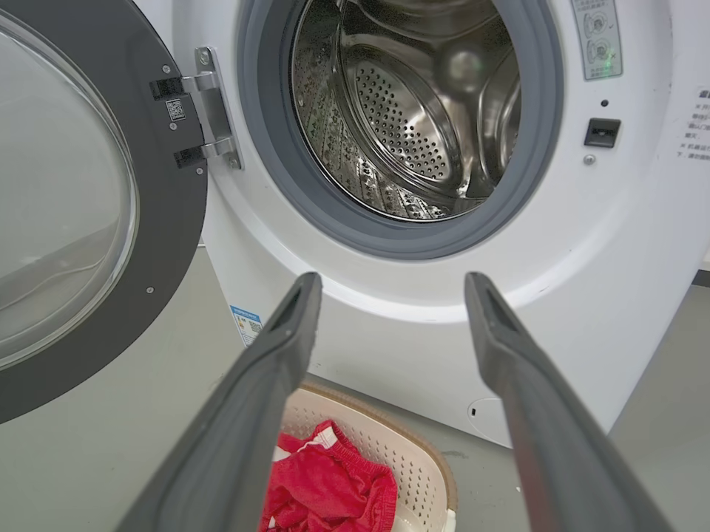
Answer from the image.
In this image, the depth of the point at (139,253) is roughly 17.0 inches.
The scene depth at the point at (401,353) is 20.2 inches.
The estimated depth of the point at (600,167) from the camera is 11.2 inches.
Straight-line distance, the point at (636,280) to the point at (401,353): 11.9 inches.
The point at (343,114) and the point at (276,359) are 30.1 inches apart.
Of the pair the point at (276,359) and the point at (332,284), the one farther out is the point at (332,284).
